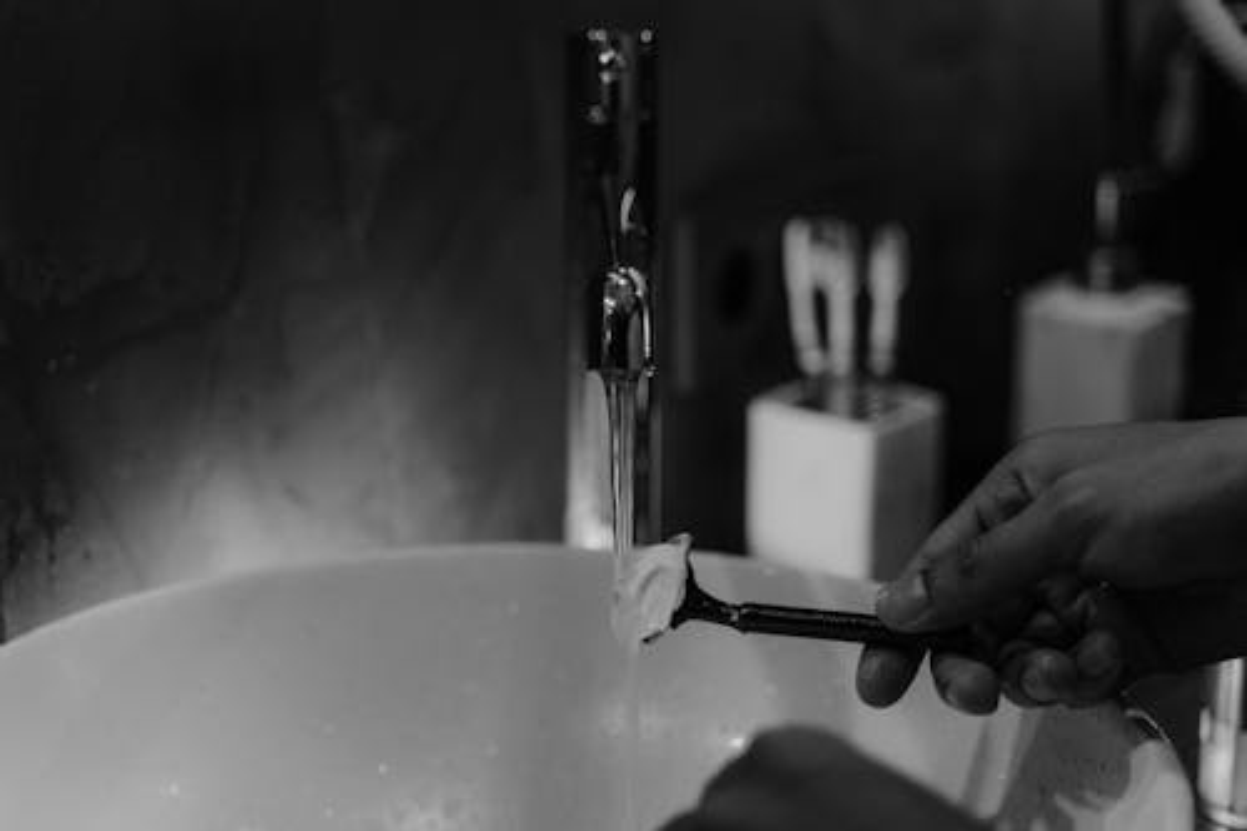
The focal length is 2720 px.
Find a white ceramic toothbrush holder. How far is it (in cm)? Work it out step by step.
Position in the image: (841, 482)
Edge pixels: (746, 502), (938, 460)
Apparent size = √((938 − 746)² + (502 − 460)²) = 197 px
True size ≈ 8.8 cm
Distance = focal length × true size / apparent size = 2720 × 8.8 / 197 = 121.5 cm
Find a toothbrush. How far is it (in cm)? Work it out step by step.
Position in the image: (839, 308)
Edge pixels: (834, 220), (844, 413)
Apparent size = √((844 − 834)² + (413 − 220)²) = 193 px
True size ≈ 8.7 cm
Distance = focal length × true size / apparent size = 2720 × 8.7 / 193 = 122.6 cm
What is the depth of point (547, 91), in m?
1.127
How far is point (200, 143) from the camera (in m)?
0.992
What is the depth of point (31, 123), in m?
0.938
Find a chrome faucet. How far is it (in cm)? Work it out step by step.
Position in the image: (609, 268)
Edge pixels: (604, 542), (609, 33)
Apparent size = √((609 − 604)² + (542 − 33)²) = 509 px
True size ≈ 18.4 cm
Distance = focal length × true size / apparent size = 2720 × 18.4 / 509 = 98.3 cm
